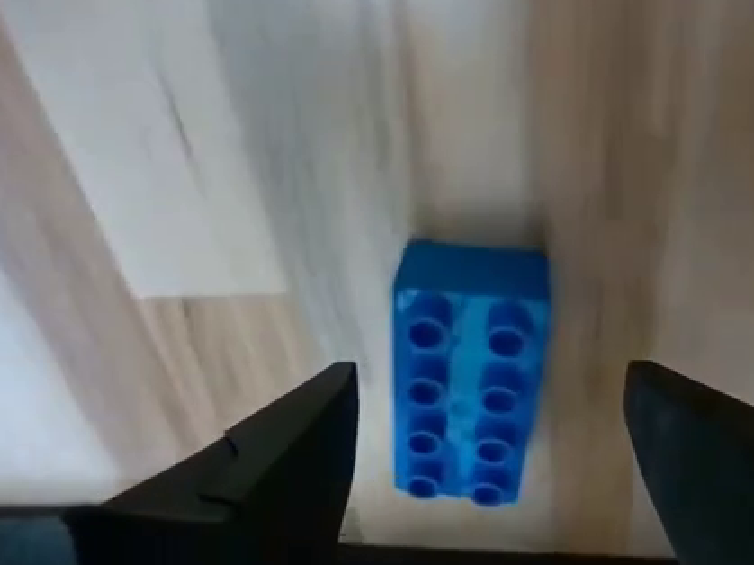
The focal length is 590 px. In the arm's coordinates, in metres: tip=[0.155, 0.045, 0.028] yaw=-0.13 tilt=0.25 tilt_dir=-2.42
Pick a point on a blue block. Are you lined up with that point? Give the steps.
Blue block: pixel (470, 292)
Spot straight below the gripper: (495, 354)
Error right in the image ≈ -0.006 m
Error up in the image ≈ 0.013 m
Image right, in the arm's axes = (cos(yaw), sin(yaw)) = (cos(-0.13), sin(-0.13)) = (0.992, -0.130)
Image up, in the arm's axes = (-sin(yaw), cos(yaw)) = (0.130, 0.992)
Move = error right × image right + error up × image up = -0.006 × (0.992, -0.130) + 0.013 × (0.130, 0.992) = (-0.004, 0.014) m
Goal = tip + move = (0.155, 0.045) + (-0.004, 0.014) = (0.151, 0.059) m
Length of the move = √((-0.004)² + 0.014²) = 0.015 m
Lined up (within 0.02 m)? 0.015 < 0.02, so yes
